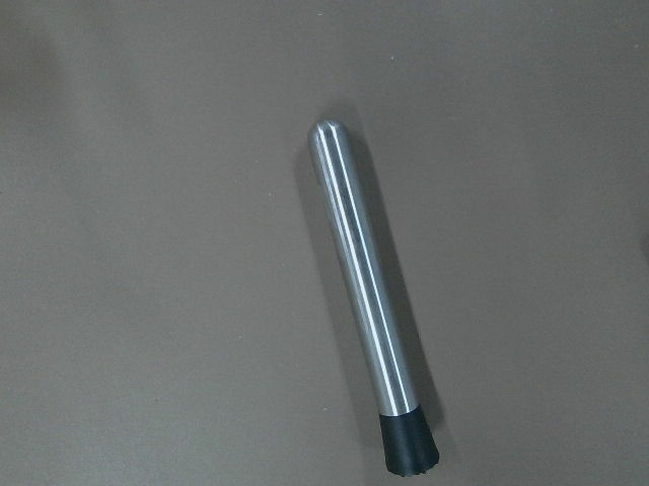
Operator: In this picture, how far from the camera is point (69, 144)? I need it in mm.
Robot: 274 millimeters
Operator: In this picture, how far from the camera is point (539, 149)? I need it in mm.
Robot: 291 millimeters
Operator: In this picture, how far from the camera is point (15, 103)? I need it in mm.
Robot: 271 millimeters
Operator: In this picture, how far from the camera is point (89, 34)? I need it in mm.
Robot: 272 millimeters
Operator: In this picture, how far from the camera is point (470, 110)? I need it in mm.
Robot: 287 millimeters
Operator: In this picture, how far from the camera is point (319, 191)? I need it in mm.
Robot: 284 millimeters
